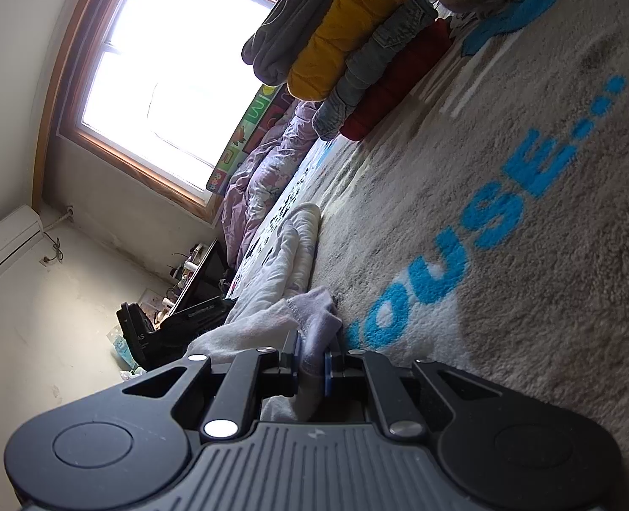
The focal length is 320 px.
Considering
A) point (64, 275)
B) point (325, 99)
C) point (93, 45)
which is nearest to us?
point (325, 99)

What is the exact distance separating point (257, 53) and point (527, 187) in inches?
15.06

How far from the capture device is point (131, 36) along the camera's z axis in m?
1.46

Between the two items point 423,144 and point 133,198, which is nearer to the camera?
point 423,144

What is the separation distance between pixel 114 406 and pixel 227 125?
6.466ft

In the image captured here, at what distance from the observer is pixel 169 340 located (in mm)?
332

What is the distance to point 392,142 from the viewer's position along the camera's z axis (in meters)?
0.25

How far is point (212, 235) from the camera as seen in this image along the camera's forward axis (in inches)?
84.61

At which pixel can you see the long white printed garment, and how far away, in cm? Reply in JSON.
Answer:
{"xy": [276, 274], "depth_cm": 24.7}

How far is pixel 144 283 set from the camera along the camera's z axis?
2279 mm

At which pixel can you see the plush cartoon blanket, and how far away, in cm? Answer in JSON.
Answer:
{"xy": [530, 274], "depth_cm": 6.9}

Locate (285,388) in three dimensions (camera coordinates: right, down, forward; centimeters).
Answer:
(-0.9, 4.1, 9.2)

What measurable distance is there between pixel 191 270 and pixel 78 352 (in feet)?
3.27

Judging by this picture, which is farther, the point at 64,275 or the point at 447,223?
the point at 64,275

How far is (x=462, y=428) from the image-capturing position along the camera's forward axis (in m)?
0.05

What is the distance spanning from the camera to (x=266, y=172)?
1503 millimetres

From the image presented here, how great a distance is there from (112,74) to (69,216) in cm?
130.9

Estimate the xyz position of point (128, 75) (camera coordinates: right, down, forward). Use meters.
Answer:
(-1.252, -1.228, 1.609)

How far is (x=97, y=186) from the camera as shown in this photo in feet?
6.64
